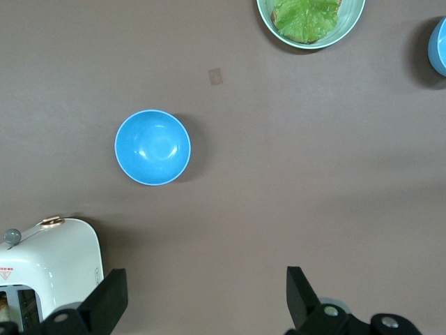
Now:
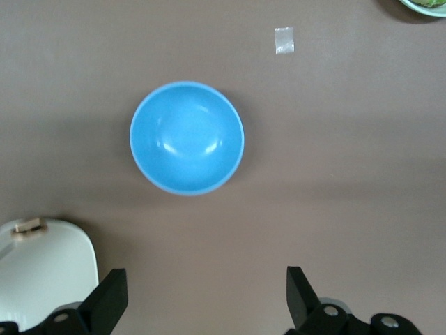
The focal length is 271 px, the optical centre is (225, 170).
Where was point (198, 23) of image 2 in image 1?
[156, 72]
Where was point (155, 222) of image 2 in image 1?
[140, 214]
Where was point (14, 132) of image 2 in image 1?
[42, 157]
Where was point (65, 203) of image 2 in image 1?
[76, 204]
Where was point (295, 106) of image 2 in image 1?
[230, 118]
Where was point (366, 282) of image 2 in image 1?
[315, 253]
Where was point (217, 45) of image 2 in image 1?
[171, 84]
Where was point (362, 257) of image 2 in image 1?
[307, 230]
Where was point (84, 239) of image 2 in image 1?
[90, 229]
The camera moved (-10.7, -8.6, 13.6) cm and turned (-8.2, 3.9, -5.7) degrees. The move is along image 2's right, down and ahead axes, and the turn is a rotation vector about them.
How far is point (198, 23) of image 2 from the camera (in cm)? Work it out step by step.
Match in image 1: (156, 72)
Lens distortion: small
Without the rotation = (156, 72) rotated by (8.2, -3.9, 5.7) degrees = (144, 15)
Shift in x = 144 − 198 = -54 px
Pixels from centre = 144 − 225 = -81 px
Depth = (focal length × move right − pixels from centre × move ahead) / shift = (271 × (-10.7) − (-81) × 13.6) / (-54) = (-2899.7 − (-1101.6)) / (-54) = -1798.1 / (-54) = 33.3 cm
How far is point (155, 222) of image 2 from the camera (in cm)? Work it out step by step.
Match in image 1: (140, 214)
Lens distortion: small
Without the rotation = (140, 214) rotated by (8.2, -3.9, 5.7) degrees = (118, 166)
Shift in y = 166 − 222 = -56 px
Pixels from centre = 166 − 170 = -4 px
Depth = (focal length × move down − pixels from centre × move ahead) / shift = (271 × (-8.6) − (-4) × 13.6) / (-56) = (-2330.6 − (-54.4)) / (-56) = -2276.2 / (-56) = 40.6 cm
